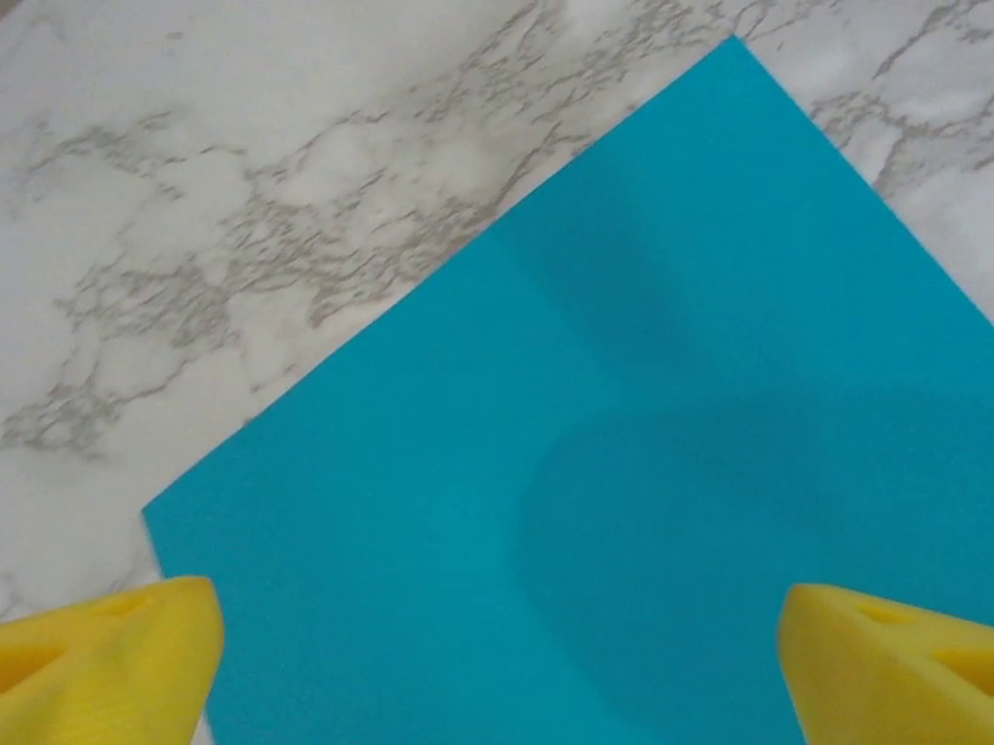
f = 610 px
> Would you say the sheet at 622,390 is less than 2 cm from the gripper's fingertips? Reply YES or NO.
NO
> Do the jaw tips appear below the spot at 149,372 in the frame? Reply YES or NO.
YES
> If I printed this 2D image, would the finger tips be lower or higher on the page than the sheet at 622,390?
lower
